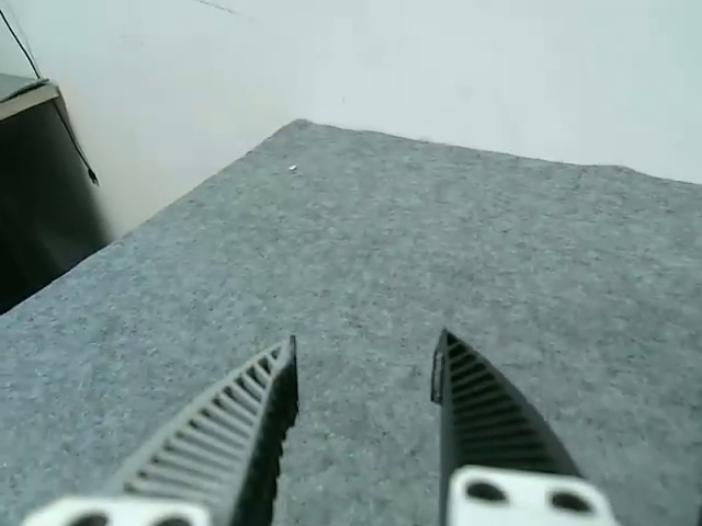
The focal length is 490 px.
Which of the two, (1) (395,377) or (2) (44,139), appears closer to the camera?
(1) (395,377)

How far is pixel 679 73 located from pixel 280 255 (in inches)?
13.45

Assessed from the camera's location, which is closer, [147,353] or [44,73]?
[147,353]

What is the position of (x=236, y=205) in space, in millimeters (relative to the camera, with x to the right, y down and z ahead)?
(-107, -56, 469)

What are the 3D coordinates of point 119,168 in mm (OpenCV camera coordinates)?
(-425, -177, 918)

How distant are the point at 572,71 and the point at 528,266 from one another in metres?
0.19

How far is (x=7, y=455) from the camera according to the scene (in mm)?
280

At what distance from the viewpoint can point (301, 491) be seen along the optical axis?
0.25 m

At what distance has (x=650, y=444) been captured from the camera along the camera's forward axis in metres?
0.25

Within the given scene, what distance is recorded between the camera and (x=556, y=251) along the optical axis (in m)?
0.36

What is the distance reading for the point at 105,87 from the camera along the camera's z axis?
2.607ft

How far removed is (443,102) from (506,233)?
17.9 centimetres

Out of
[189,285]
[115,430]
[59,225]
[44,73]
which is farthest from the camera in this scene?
[59,225]

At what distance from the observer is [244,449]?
0.280 ft

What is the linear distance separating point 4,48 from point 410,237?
89.6 centimetres

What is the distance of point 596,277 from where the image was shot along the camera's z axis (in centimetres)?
33.8

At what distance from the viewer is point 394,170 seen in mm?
488
